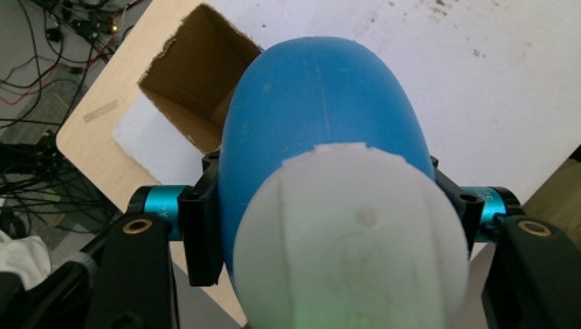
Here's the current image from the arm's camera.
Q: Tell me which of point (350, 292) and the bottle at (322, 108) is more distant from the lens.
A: bottle at (322, 108)
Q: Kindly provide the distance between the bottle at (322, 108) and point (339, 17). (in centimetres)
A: 37.9
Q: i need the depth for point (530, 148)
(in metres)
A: 0.364
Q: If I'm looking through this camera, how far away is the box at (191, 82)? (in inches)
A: 13.0
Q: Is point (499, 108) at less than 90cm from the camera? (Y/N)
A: Y.
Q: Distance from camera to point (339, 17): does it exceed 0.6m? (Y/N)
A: N.
